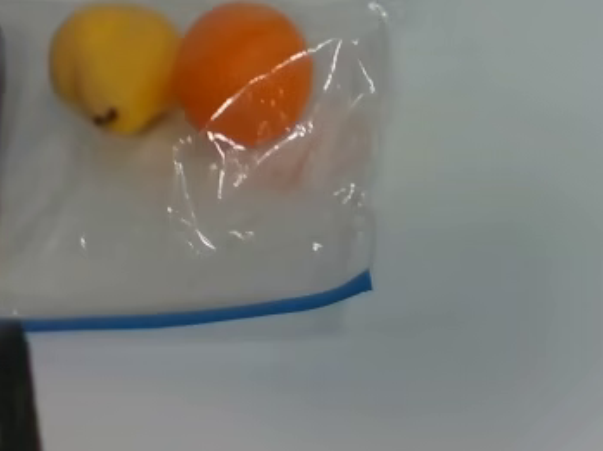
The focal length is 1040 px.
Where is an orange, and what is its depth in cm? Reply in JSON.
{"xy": [242, 76], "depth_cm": 54.9}
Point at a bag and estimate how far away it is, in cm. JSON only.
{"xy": [166, 225], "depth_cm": 53.1}
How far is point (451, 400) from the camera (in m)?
0.444
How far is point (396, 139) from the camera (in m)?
0.562
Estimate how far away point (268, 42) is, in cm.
55.8
